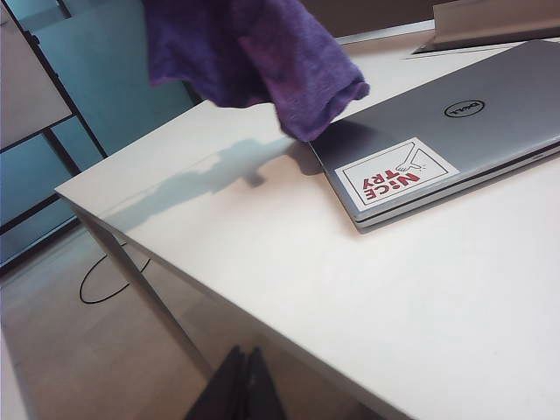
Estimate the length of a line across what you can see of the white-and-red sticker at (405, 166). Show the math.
Real size ~ 9.1 cm
Edge pixels: (347, 190), (438, 154)
Size in the image = sqrt((438 - 347)**2 + (190 - 154)**2) = 98 px
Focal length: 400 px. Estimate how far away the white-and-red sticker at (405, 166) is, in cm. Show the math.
Depth = focal length * real size / size in the image = 400 * 9.1 / 98 = 37.1 cm
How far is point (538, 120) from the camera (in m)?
0.365
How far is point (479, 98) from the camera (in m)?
0.444
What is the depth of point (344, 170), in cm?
42.3
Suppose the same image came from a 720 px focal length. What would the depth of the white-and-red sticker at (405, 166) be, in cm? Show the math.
Depth = focal length * real size / size in the image = 720 * 9.1 / 98 = 66.9 cm
